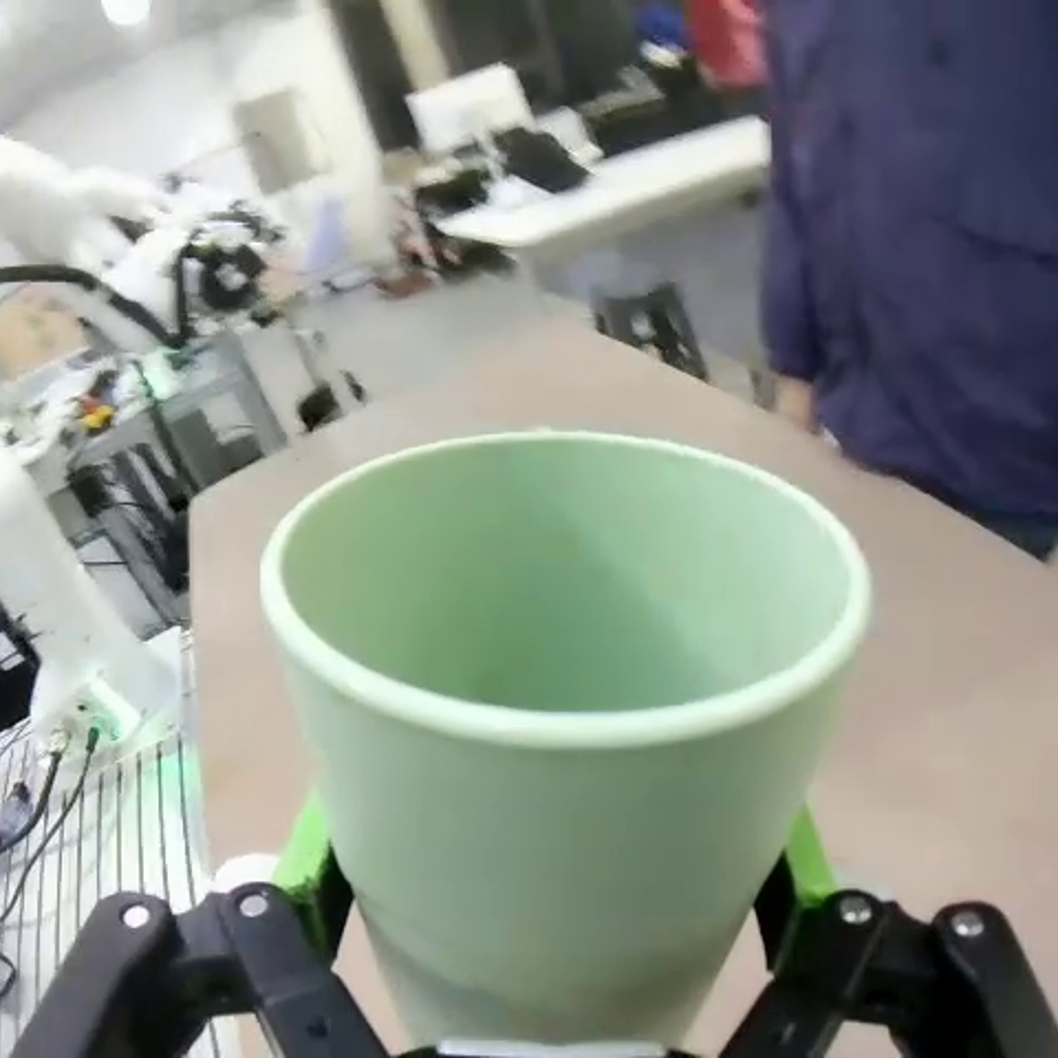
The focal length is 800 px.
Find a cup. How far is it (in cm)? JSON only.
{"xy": [560, 684], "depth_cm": 16.4}
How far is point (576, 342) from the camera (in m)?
1.031
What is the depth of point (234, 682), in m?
0.666
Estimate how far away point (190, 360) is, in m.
2.339
